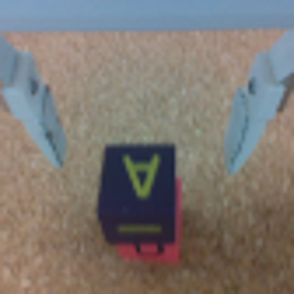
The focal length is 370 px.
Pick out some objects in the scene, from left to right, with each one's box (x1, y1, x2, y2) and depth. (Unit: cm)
1. dark blue letter block: [98, 144, 175, 245]; 16.1 cm
2. red block: [116, 178, 182, 262]; 20.2 cm

